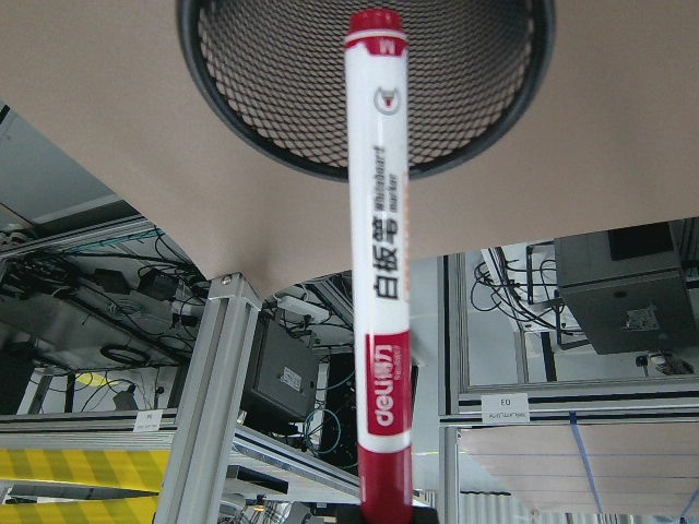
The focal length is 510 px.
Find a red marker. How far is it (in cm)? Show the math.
Position in the image: (375, 43)
Edge pixels: (354, 266), (408, 266)
Size in the image = 408 - 354 = 54 px
Actual size ~ 1.2 cm
Depth = focal length * actual size / size in the image = 510 * 1.2 / 54 = 11.3 cm
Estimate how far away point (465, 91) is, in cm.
15.9
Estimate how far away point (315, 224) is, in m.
0.362
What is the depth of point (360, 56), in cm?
10.8
